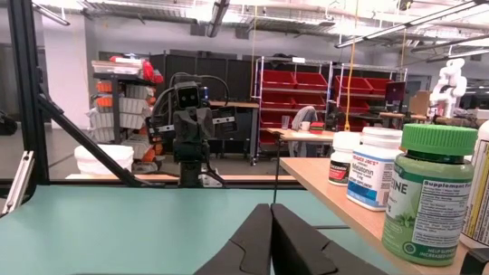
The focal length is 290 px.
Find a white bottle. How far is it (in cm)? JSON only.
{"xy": [375, 155], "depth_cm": 29.6}
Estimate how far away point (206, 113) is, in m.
0.567
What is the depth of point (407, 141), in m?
0.210
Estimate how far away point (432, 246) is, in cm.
20.0
